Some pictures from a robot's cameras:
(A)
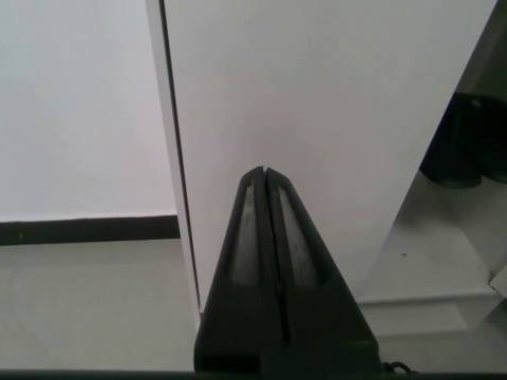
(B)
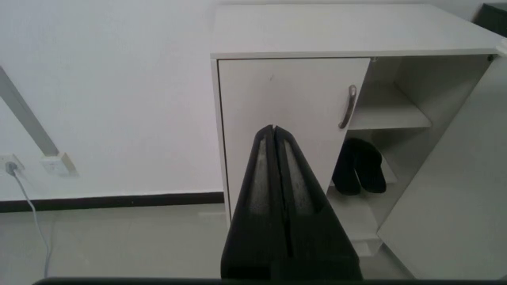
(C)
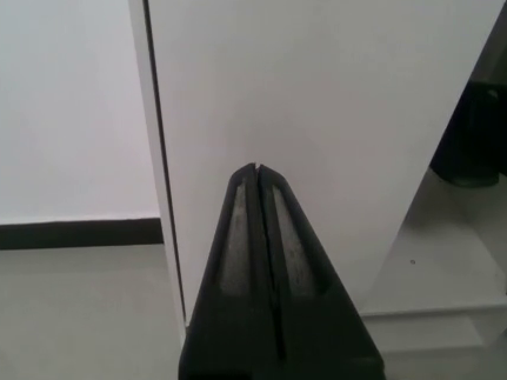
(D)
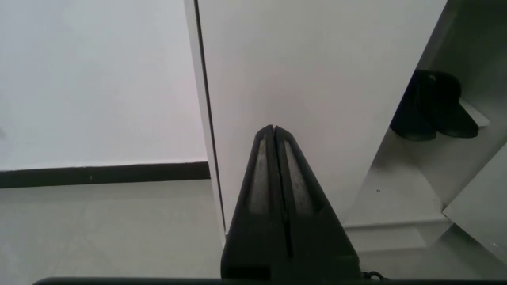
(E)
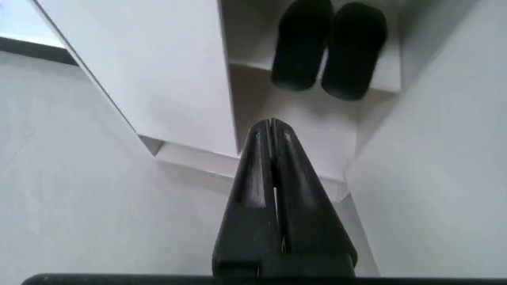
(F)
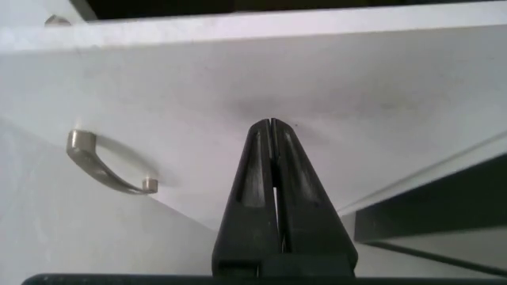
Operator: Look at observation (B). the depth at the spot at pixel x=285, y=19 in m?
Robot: 0.472 meters
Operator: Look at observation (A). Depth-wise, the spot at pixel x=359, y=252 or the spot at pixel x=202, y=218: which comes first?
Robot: The spot at pixel x=202, y=218
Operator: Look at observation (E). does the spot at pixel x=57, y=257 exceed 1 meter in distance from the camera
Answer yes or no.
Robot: No
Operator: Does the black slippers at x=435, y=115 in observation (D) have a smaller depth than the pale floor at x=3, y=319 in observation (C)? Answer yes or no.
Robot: Yes
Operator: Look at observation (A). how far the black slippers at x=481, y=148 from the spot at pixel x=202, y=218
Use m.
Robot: 0.368 meters
